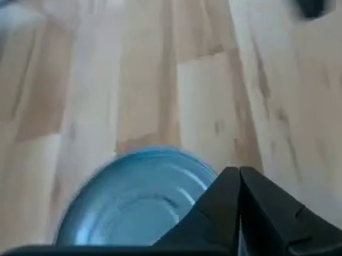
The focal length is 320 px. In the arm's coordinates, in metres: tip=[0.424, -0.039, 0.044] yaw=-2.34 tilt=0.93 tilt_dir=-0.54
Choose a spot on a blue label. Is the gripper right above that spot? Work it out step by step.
Blue label: pixel (137, 197)
Where the gripper would land: (266, 222)
Offset right in the picture ≈ -0.049 m
Offset up in the picture ≈ 0.004 m
Picture right, in the arm's axes = (cos(yaw), sin(yaw)) = (cos(-2.34), sin(-2.34)) = (-0.696, -0.718)
Picture up, in the arm's axes = (-sin(yaw), cos(yaw)) = (0.718, -0.696)
Move = offset right * picture right + offset up * picture up = -0.049 * (-0.696, -0.718) + 0.004 * (0.718, -0.696) = (0.037, 0.032) m
Target = tip + move = (0.424, -0.039) + (0.037, 0.032) = (0.461, -0.007) m
Length of the move = sqrt(0.037^2 + 0.032^2) = 0.049 m
Lined up (within 0.02 m)? 0.049 >= 0.02, so no
